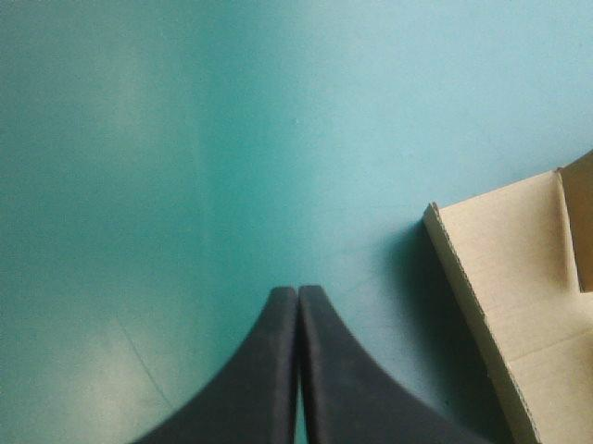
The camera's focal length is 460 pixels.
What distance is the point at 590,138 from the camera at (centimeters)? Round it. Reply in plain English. Seen from the camera, the point at 590,138 lies at a depth of 34 centimeters.
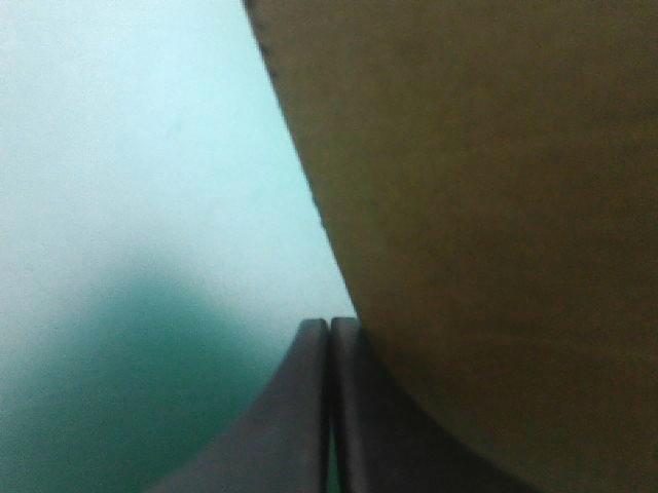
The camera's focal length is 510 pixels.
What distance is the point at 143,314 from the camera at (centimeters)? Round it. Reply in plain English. Seen from the camera, the point at 143,314 lies at a depth of 35 centimeters.
